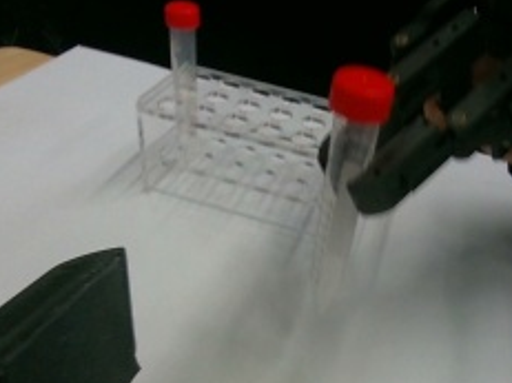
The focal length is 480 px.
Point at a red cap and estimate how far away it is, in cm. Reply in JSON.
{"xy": [362, 85], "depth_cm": 15.8}
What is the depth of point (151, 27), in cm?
110.8
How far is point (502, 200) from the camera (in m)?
0.427
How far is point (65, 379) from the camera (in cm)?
6.9
